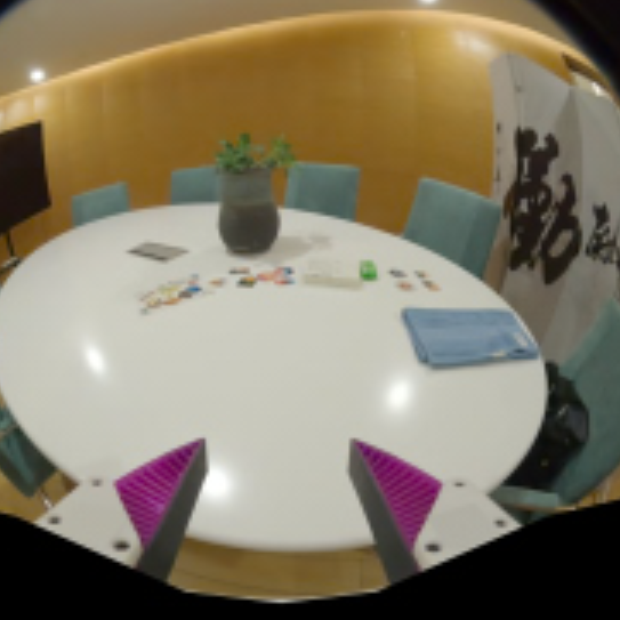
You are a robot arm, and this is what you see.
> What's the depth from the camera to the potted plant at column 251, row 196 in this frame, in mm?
857
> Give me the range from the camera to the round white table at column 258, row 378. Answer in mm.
498
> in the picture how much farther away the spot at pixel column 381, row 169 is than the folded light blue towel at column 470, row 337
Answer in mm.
2032
